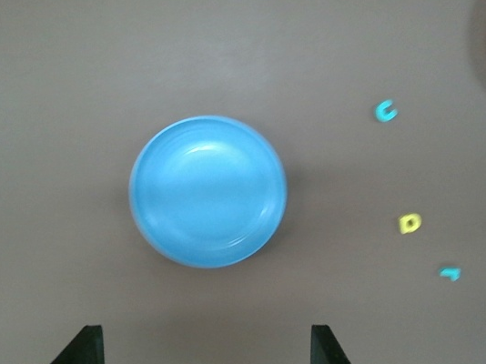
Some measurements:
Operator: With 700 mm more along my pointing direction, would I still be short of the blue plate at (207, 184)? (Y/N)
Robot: N
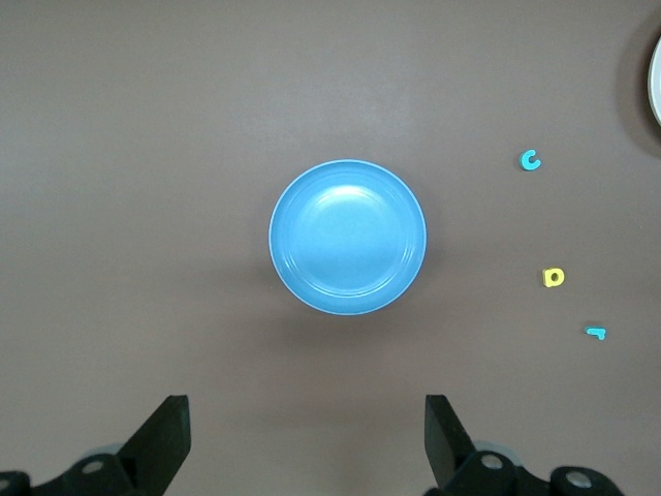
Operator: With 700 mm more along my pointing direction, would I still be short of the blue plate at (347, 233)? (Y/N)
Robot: N
